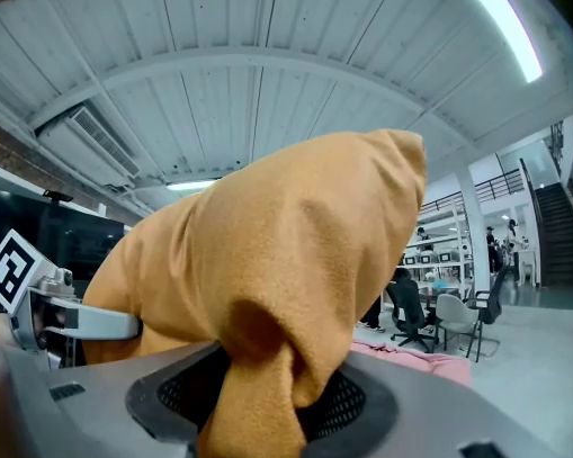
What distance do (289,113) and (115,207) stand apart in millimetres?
3316

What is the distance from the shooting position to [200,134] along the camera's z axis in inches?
75.73

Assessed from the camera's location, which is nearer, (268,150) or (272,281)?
(272,281)

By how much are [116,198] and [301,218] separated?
3.54 metres

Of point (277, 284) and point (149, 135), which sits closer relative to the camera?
point (277, 284)

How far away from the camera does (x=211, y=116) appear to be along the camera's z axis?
67.40 inches

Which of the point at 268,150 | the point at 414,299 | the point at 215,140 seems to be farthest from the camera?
the point at 268,150

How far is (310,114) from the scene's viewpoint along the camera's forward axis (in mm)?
1927

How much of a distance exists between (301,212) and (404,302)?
2.25 metres

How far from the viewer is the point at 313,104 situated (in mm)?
1778

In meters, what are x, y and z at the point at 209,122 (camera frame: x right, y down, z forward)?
(-0.858, -1.305, 1.783)

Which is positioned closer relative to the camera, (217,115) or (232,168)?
(217,115)

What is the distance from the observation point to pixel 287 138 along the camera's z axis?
7.591 feet

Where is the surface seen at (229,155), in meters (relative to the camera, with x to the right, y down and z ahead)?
(-0.841, -1.138, 2.457)

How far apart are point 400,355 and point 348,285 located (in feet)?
1.98

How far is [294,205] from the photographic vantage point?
7.4 centimetres

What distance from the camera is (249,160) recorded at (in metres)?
2.67

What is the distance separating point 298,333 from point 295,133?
2.55 metres

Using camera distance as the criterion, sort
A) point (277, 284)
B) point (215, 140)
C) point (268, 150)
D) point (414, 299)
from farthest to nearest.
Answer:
point (268, 150)
point (215, 140)
point (414, 299)
point (277, 284)

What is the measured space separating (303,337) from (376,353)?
2.010ft

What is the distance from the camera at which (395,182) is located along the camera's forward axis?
10.5 centimetres

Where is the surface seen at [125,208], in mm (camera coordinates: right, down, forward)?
(-3196, -546, 2588)

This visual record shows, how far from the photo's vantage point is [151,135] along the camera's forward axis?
1666mm
